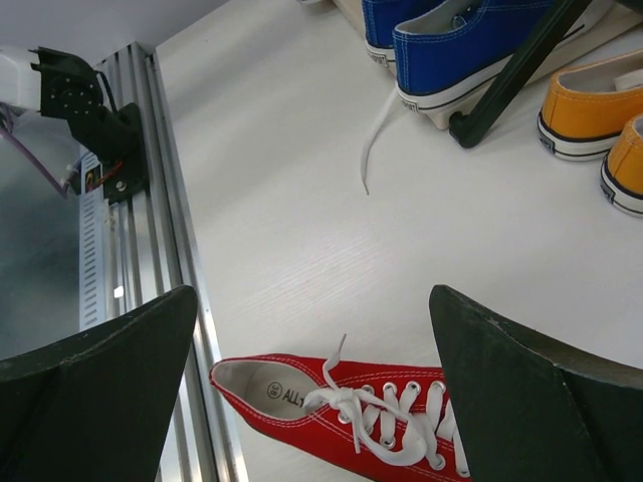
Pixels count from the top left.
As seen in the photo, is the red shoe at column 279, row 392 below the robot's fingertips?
yep
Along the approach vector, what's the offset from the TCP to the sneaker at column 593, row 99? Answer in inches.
7 inches
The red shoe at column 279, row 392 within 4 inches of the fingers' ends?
nope
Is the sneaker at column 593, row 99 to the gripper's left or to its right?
right
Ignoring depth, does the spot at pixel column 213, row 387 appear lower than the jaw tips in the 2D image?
yep
